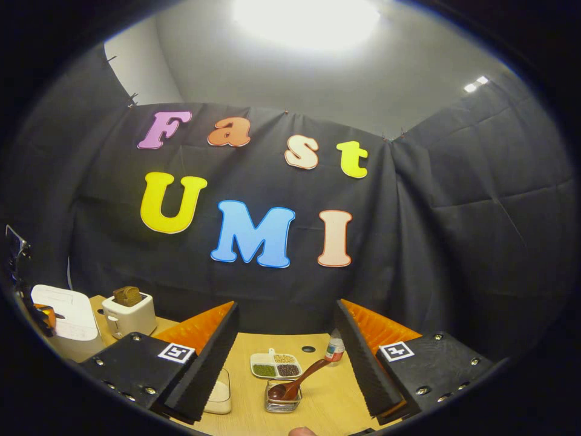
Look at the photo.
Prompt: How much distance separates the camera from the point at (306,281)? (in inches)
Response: approx. 33.5 in

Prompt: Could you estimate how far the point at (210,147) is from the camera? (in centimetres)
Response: approx. 86.4 cm

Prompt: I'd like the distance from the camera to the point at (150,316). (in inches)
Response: approx. 18.1 in

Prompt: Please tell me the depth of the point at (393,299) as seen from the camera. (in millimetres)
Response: approx. 772 mm

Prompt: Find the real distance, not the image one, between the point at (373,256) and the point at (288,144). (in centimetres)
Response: approx. 79.6 cm

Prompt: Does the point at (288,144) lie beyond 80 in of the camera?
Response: no

